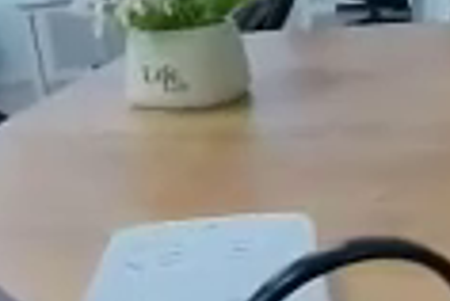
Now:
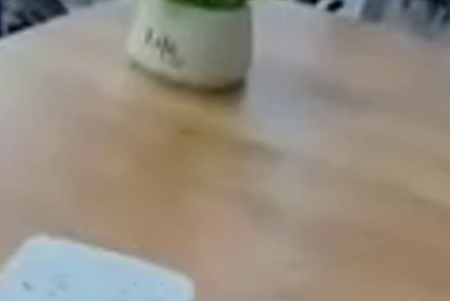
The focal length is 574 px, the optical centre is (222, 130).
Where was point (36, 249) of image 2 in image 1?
[128, 237]
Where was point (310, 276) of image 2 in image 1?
[405, 200]
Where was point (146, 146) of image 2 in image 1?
[185, 158]
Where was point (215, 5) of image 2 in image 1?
[200, 24]
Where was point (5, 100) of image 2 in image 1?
[26, 166]
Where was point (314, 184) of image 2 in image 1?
[363, 140]
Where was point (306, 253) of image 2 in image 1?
[390, 186]
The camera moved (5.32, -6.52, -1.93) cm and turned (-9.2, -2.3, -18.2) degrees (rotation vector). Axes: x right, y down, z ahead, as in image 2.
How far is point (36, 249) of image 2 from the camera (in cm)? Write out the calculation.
Match in image 1: (128, 237)
Lens distortion: too large to triangulate
Depth by eye ≈ 27.4 cm
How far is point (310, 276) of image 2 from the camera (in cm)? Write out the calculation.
Match in image 1: (405, 200)
Lens distortion: too large to triangulate
Depth by eye ≈ 33.6 cm
